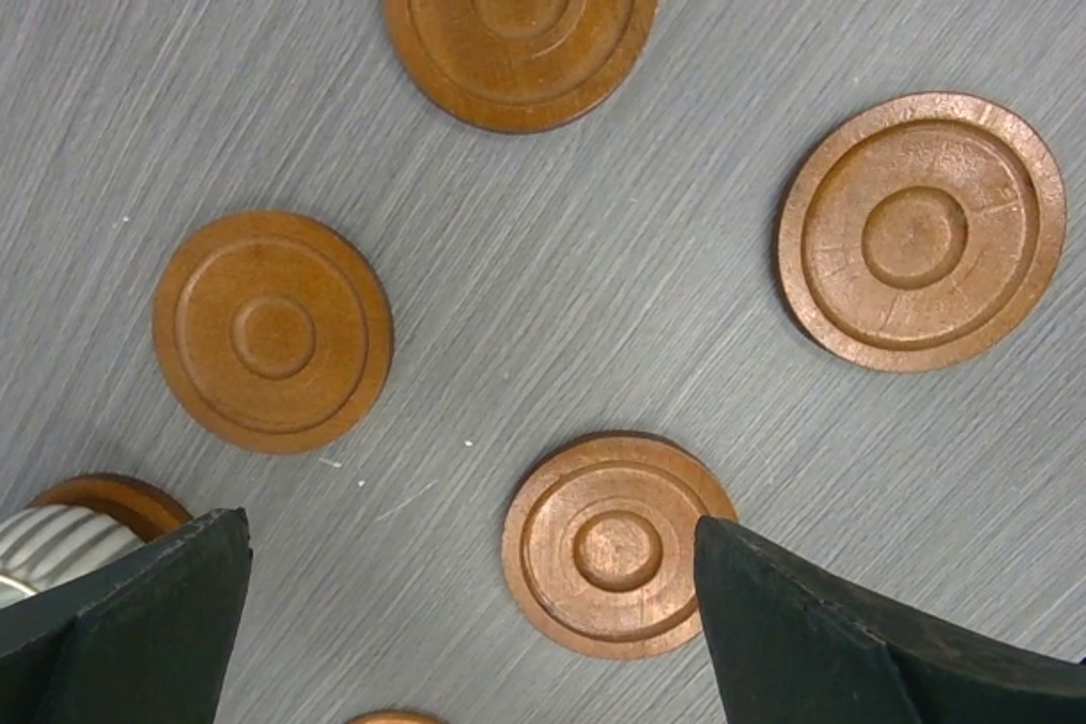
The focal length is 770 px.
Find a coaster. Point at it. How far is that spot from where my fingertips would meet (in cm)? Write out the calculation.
Where the fingertips would meet: pixel (468, 525), depth ≈ 14.9 cm
Coaster: pixel (919, 241), depth ≈ 31.1 cm
Forward = object depth − fingertip depth = 31.1 − 14.9 = 16.2 cm
Right of the fingertips ≈ 18.1 cm
Down from the fingertips ≈ -9.6 cm
Total distance = √(forward² + right² + down²) = √(16.2² + 18.1² + (-9.6)²) = 26.1 cm
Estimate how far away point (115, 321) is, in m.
0.36
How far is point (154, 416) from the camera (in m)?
0.37
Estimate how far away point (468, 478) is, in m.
0.36
